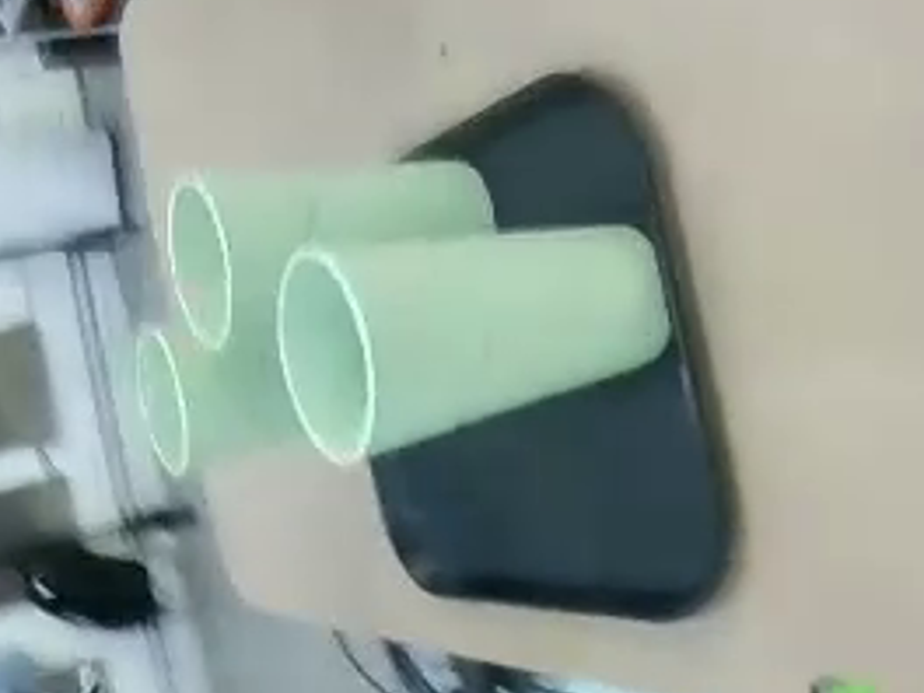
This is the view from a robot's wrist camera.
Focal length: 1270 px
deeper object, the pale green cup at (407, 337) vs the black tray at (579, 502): black tray
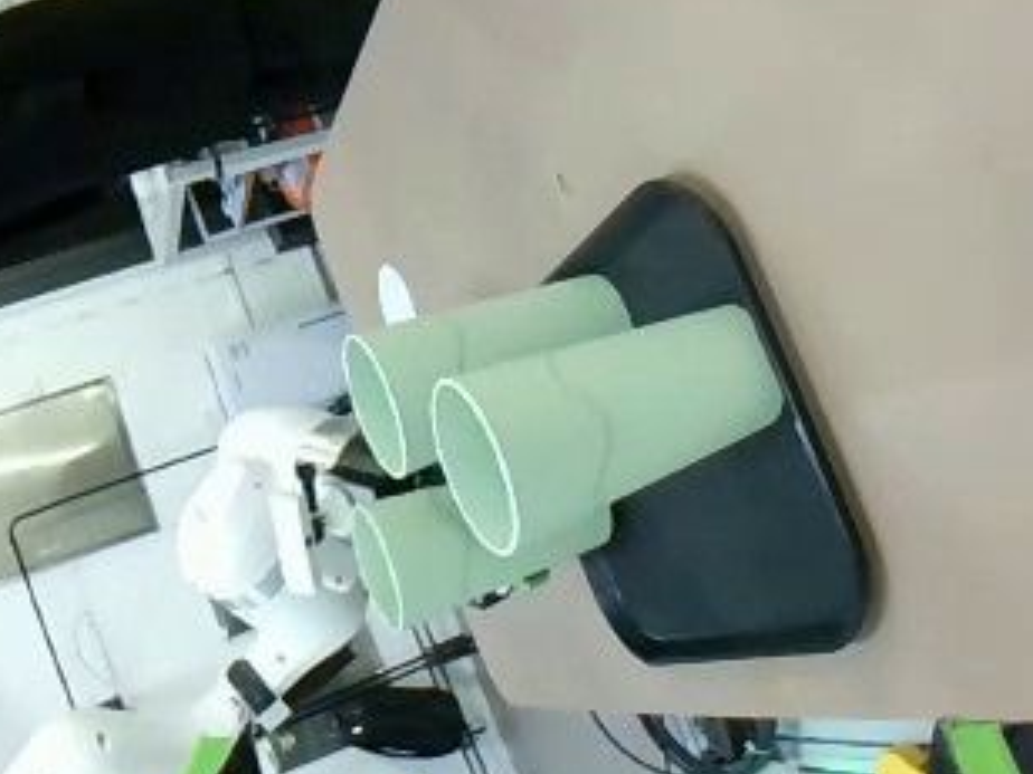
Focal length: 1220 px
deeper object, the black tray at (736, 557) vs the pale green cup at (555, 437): black tray
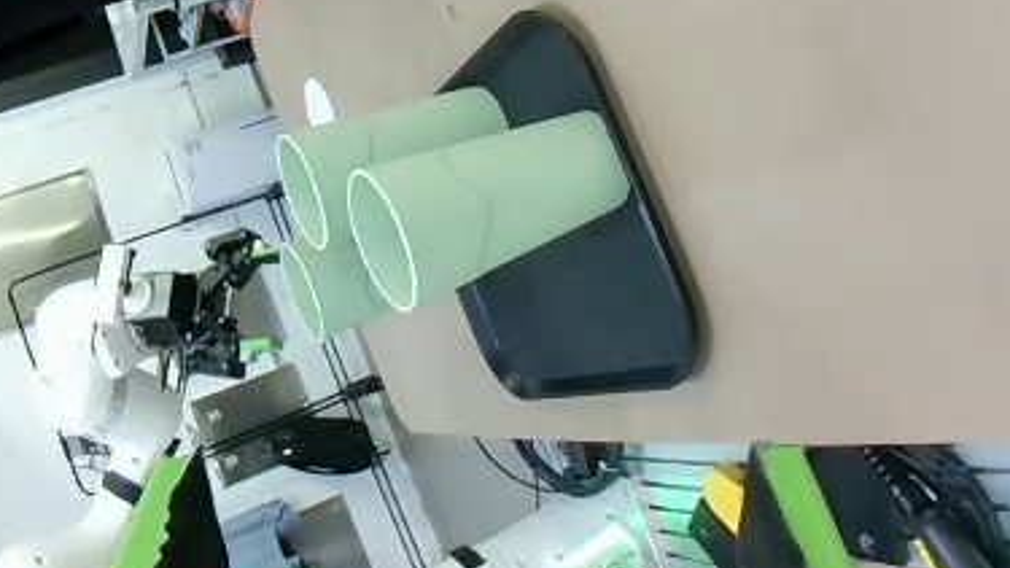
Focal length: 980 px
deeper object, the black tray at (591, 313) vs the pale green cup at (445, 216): black tray
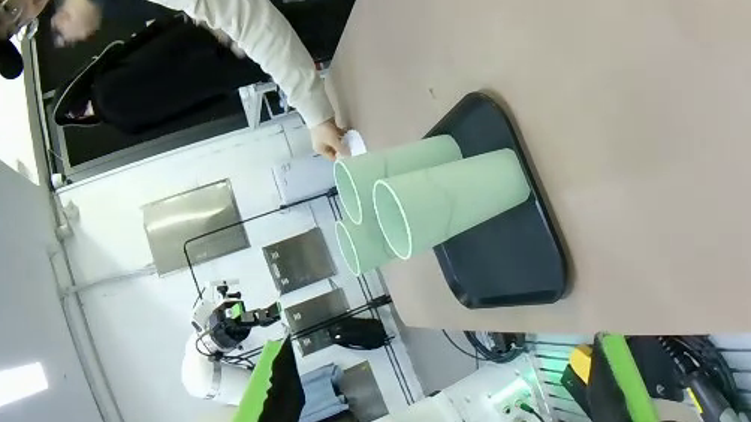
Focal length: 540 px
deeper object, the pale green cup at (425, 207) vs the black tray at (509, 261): black tray
